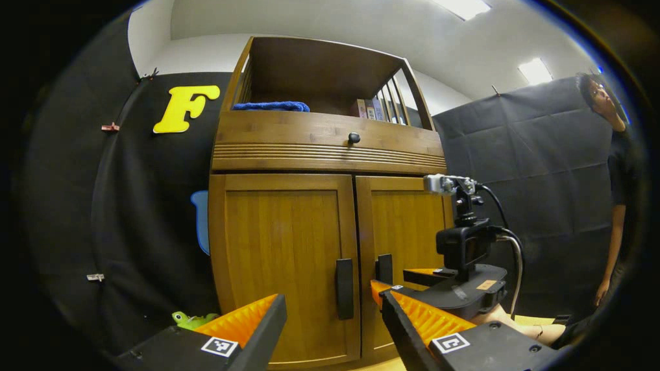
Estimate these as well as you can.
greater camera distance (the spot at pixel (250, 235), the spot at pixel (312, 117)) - the spot at pixel (312, 117)
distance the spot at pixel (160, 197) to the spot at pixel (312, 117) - 716 millimetres
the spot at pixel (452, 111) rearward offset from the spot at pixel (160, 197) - 616 millimetres
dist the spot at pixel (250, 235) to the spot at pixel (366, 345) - 404 millimetres
